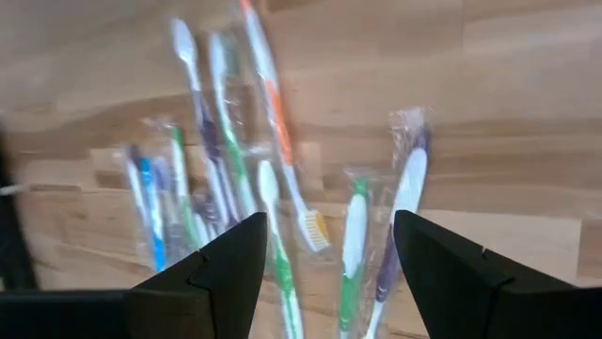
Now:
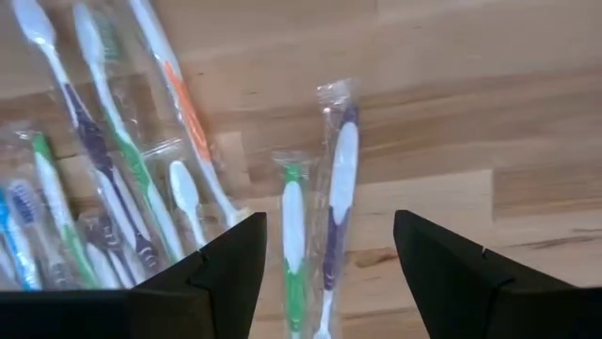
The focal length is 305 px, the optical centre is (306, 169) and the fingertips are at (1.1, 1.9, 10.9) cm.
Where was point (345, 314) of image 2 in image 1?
[392, 329]
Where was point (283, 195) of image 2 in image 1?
[349, 205]
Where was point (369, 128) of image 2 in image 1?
[443, 156]
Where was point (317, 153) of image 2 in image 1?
[384, 173]
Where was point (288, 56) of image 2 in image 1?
[370, 81]
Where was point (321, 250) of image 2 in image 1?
[375, 262]
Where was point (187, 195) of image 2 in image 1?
[269, 190]
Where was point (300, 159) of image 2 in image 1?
[368, 175]
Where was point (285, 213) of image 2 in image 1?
[348, 221]
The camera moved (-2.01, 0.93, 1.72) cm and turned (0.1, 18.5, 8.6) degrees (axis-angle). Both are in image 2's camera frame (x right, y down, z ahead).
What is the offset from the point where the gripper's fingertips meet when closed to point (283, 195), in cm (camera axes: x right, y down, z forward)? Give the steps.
In image 1: (349, 205)
Lens distortion: small
Without the rotation = (349, 205) rotated by (-0.1, -18.5, -8.6) degrees = (255, 206)
Shift in x = 255 − 283 = -28 px
Pixels from centre = 255 − 306 = -51 px
Depth = (focal length × move right − pixels from centre × move ahead) / shift = (305 × (-2.01) − (-51) × 1.72) / (-28) = (-613.05 − (-87.72)) / (-28) = -525.33 / (-28) = 18.8 cm
Right of the camera = (x − centre x) × depth / focal length = (283 − 306) × 18.8 / 305 = -1.4 cm
Down from the camera = (y − centre y) × depth / focal length = (195 − 169) × 18.8 / 305 = 1.6 cm
Offset = (right, down, depth) − fingertips = (-1.4, 1.6, 18.8) − (1.1, 1.9, 10.9) = (-2.5, -0.3, 7.9) cm
If I closed now, would that point be between the fingertips? no
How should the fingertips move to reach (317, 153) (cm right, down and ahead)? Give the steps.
In image 1: (384, 173)
Lens distortion: small
Without the rotation = (384, 173) rotated by (-0.1, -18.5, -8.6) degrees = (284, 169)
Shift in x = 284 − 317 = -33 px
Pixels from centre = 284 − 306 = -22 px
Depth = (focal length × move right − pixels from centre × move ahead) / shift = (305 × (-2.01) − (-22) × 1.72) / (-33) = (-613.05 − (-37.84)) / (-33) = -575.21 / (-33) = 17.4 cm
Right of the camera = (x − centre x) × depth / focal length = (317 − 306) × 17.4 / 305 = 0.6 cm
Down from the camera = (y − centre y) × depth / focal length = (153 − 169) × 17.4 / 305 = -0.9 cm
Offset = (right, down, depth) − fingertips = (0.6, -0.9, 17.4) − (1.1, 1.9, 10.9) = (-0.5, -2.8, 6.5) cm
If I closed now, would that point be between the fingertips? no
